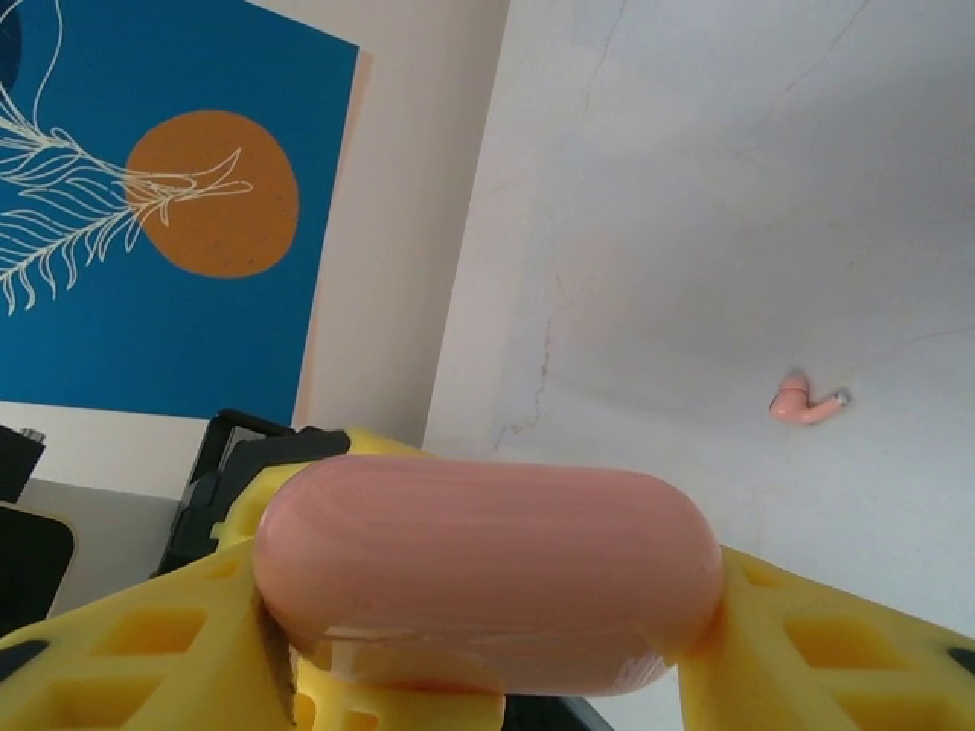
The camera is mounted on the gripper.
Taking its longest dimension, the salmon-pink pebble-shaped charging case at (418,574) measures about 56 millimetres.
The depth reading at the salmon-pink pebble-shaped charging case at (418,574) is 67 millimetres.
